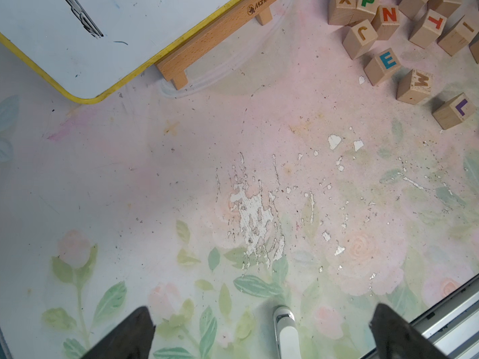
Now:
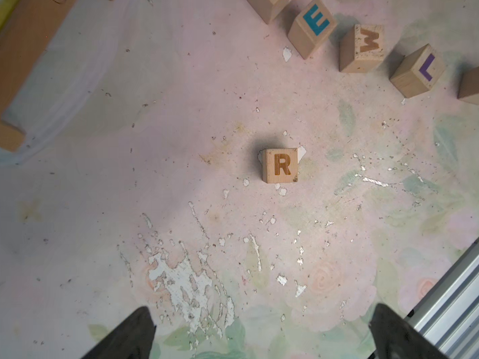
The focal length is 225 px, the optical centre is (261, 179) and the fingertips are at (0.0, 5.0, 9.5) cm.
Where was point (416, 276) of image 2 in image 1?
[441, 274]
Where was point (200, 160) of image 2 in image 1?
[288, 129]
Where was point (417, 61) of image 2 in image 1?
[454, 101]
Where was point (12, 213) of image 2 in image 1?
[159, 126]
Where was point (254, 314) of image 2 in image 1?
[298, 257]
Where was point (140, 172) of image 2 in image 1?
[247, 125]
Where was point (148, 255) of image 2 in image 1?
[235, 182]
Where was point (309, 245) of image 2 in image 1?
[353, 216]
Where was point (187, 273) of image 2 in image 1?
[257, 205]
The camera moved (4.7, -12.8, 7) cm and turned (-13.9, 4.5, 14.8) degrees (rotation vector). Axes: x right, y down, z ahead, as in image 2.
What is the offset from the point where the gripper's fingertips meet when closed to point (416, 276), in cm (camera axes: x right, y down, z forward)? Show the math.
Same point in image 1: (441, 274)
Lens distortion: small
Corrected for the turn = (441, 274) rotated by (13.9, -4.5, -14.8) degrees = (416, 171)
Shift in y = 171 - 276 = -105 px
Pixels from centre = 171 - 179 = -8 px
Depth = (focal length * move down - pixels from centre * move ahead) / shift = (225 * (-12.8) - (-8) * 7) / (-105) = (-2880 - (-56)) / (-105) = -2824 / (-105) = 26.9 cm
Right of the camera: about 18.6 cm
Down from the camera: about 10.8 cm
From the fingertips = (right, down, depth) - fingertips = (18.6, 10.8, 26.9) - (0.0, 5.0, 9.5) = (18.6, 5.8, 17.4) cm
If I closed now, would that point be between the fingertips? no
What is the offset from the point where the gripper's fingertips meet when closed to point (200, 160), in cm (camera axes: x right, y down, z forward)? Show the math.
Same point in image 1: (288, 129)
Lens distortion: small
Corrected for the turn = (288, 129) rotated by (13.9, -4.5, -14.8) degrees = (250, 65)
Shift in y = 65 - 160 = -95 px
Pixels from centre = 65 - 179 = -114 px
Depth = (focal length * move down - pixels from centre * move ahead) / shift = (225 * (-12.8) - (-114) * 7) / (-95) = (-2880 - (-798)) / (-95) = -2082 / (-95) = 21.9 cm
Right of the camera = (x - centre x) * depth / focal length = (200 - 261) * 21.9 / 225 = -5.9 cm
Down from the camera = (y - centre y) * depth / focal length = (160 - 179) * 21.9 / 225 = -1.8 cm
From the fingertips = (right, down, depth) - fingertips = (-5.9, -1.8, 21.9) - (0.0, 5.0, 9.5) = (-5.9, -6.8, 12.4) cm
If I closed now, would that point be between the fingertips? no
